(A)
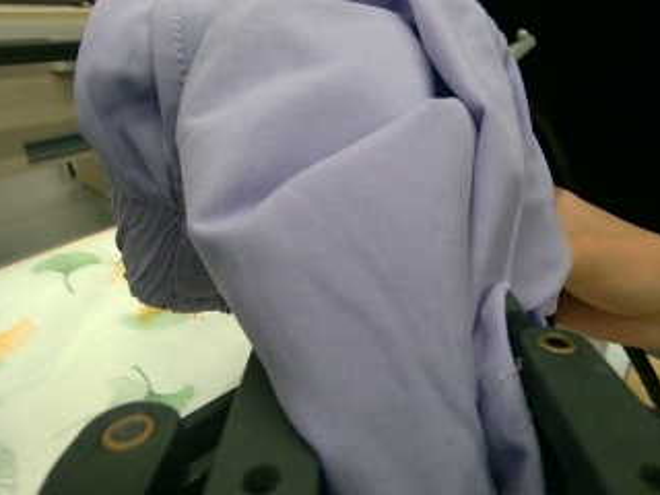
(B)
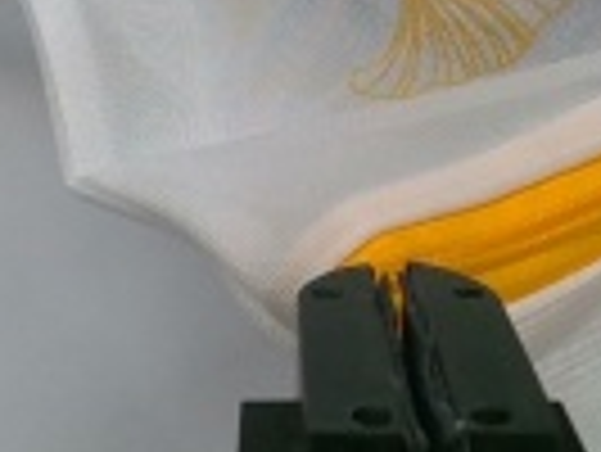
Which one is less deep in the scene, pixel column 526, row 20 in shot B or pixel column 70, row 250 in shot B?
pixel column 70, row 250 in shot B
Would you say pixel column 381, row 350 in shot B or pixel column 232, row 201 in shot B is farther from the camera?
pixel column 232, row 201 in shot B
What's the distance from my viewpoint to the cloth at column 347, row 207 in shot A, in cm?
6.4 centimeters
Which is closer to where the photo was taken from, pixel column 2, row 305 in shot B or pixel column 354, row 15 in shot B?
pixel column 2, row 305 in shot B
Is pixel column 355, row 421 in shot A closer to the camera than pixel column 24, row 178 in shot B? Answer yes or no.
yes
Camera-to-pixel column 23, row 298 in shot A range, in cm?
39.4 centimeters
